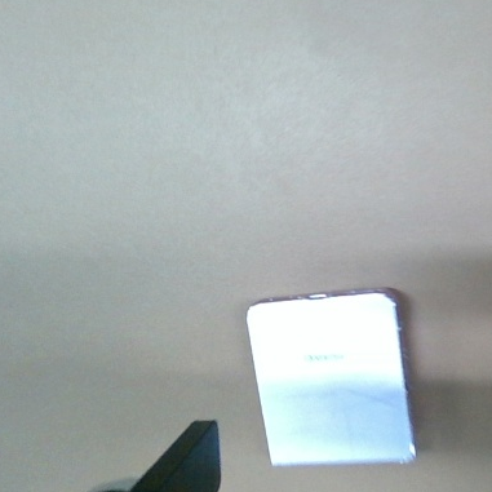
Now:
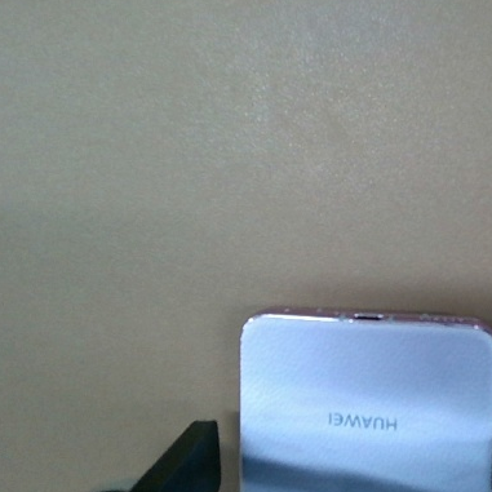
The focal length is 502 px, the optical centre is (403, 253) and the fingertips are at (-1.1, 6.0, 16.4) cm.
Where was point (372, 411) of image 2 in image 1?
[328, 352]
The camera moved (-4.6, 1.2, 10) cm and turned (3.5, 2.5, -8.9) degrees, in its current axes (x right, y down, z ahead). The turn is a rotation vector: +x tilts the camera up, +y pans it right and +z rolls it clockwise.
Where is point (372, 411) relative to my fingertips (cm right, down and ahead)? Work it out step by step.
In image 1: (328, 352)
Lens distortion: small
Corrected for the turn = (328, 352) rotated by (-3.5, -2.5, 8.9) degrees = (287, 370)
Parallax in x = 287 − 372 = -85 px
Pixels from centre = 287 − 403 = -116 px
Depth = (focal length × move right − pixels from centre × move ahead) ÷ parallax = (502 × (-4.6) − (-116) × 10) ÷ (-85) = (-2309.2 − (-1160)) ÷ (-85) = -1149.2 ÷ (-85) = 13.5 cm
Right of the camera = (x − centre x) × depth ÷ focal length = (372 − 403) × 13.5 ÷ 502 = -0.8 cm
Down from the camera = (y − centre y) × depth ÷ focal length = (411 − 253) × 13.5 ÷ 502 = 4.2 cm
Offset = (right, down, depth) − fingertips = (-0.8, 4.2, 13.5) − (-1.1, 6.0, 16.4) = (0.3, -1.8, -2.9) cm
Between the fingers? no
